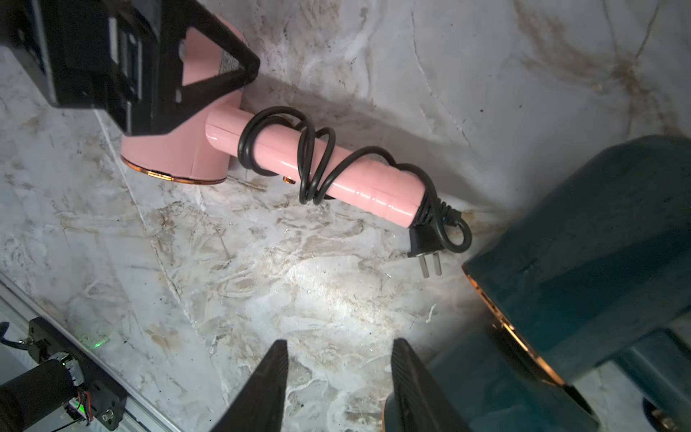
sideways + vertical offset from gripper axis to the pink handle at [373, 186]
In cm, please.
Aligning the claw with the pink handle at [373, 186] in the gripper frame takes 1.9 cm right and 3.4 cm up.
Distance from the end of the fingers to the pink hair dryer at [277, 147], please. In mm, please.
The fingertips are 123 mm from the pink hair dryer at [277, 147].
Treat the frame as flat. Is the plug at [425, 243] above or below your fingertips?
The plug at [425, 243] appears above the fingertips in the frame.
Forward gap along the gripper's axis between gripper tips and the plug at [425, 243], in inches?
3.1 in.
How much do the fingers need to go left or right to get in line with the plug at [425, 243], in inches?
My estimate is 2.3 in right.
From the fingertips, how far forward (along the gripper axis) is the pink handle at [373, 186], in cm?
Around 8.3 cm forward.
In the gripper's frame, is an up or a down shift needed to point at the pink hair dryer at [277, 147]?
In the tool frame, the vertical direction toward the pink hair dryer at [277, 147] is up.
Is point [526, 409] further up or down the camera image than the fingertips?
Point [526, 409] is further down in the camera image.
